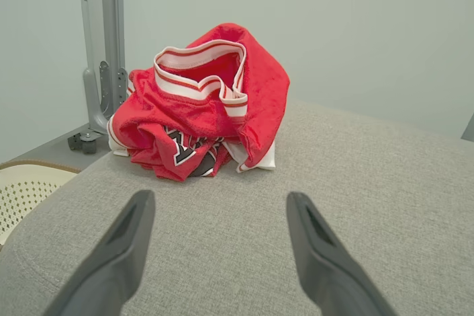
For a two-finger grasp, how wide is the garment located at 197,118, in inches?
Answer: 6.8 in
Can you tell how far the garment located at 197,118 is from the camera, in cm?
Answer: 31.5 cm
